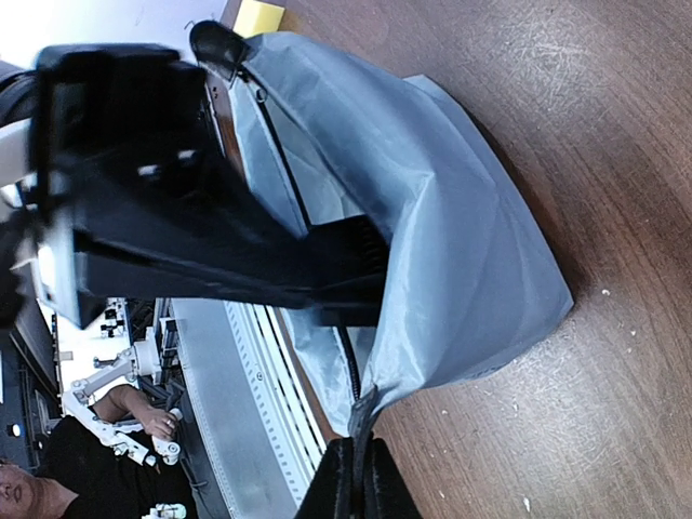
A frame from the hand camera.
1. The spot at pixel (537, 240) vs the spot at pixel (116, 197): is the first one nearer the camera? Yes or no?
No.
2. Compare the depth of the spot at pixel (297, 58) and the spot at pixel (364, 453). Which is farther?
spot at pixel (297, 58)
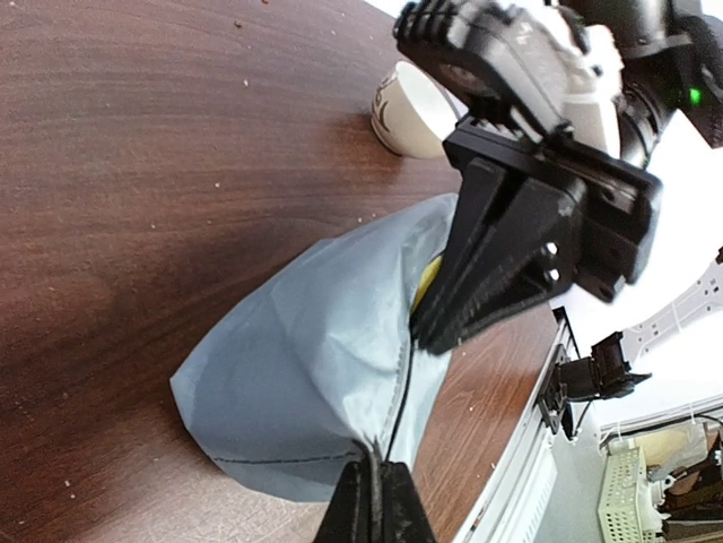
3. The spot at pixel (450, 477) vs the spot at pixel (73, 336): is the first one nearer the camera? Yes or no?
No.
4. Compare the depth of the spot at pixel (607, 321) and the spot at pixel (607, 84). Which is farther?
spot at pixel (607, 321)
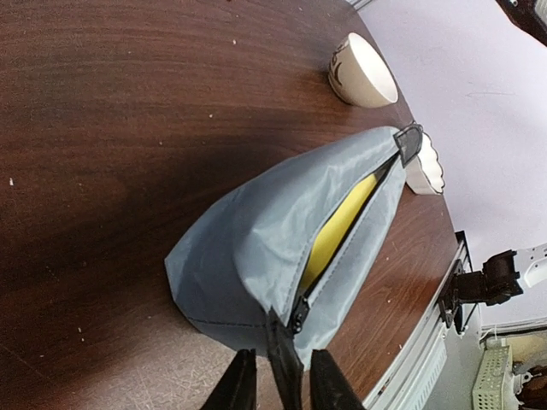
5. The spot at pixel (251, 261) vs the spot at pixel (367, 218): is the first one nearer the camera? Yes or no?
Yes.
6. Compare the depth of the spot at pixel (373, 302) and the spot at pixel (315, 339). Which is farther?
spot at pixel (373, 302)
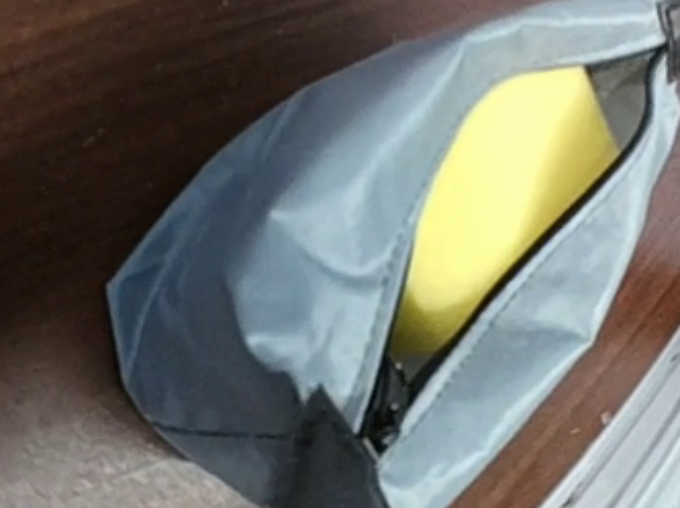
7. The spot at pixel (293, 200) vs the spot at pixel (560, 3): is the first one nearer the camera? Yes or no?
Yes.
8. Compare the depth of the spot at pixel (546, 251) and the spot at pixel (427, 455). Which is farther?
spot at pixel (546, 251)
